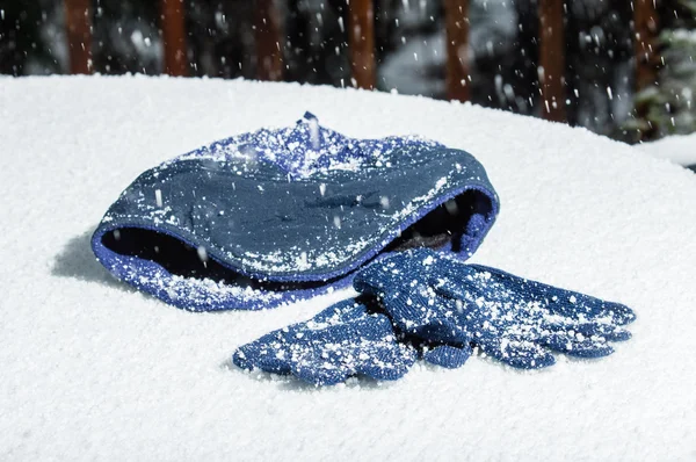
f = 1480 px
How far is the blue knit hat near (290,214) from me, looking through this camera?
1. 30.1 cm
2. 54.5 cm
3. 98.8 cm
3. 98.8 cm
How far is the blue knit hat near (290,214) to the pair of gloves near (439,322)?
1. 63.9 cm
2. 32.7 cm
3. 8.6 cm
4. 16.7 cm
4. 16.7 cm
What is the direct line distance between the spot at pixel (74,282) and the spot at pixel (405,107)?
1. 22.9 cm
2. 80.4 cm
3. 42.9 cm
3. 42.9 cm
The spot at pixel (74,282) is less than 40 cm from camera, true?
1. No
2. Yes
1. No
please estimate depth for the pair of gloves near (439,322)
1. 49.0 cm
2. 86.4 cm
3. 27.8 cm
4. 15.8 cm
2. 86.4 cm
